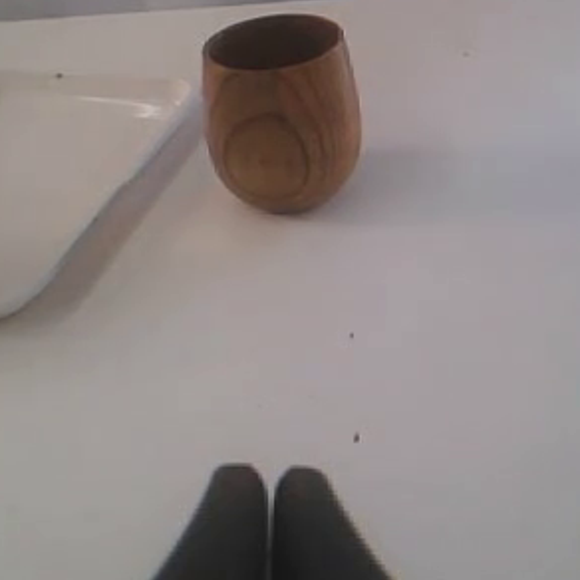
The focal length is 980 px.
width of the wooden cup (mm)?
I'd put it at 74 mm.
